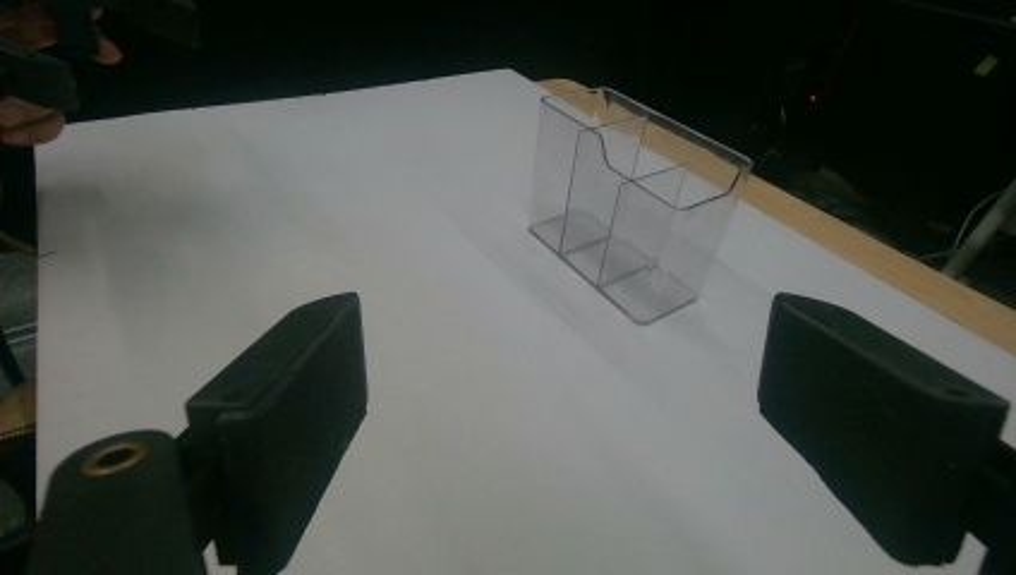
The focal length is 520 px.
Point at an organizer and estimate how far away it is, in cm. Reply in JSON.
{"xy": [655, 235], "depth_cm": 29.2}
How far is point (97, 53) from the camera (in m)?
0.306
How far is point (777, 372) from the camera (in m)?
0.089
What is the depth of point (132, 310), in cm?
30.1
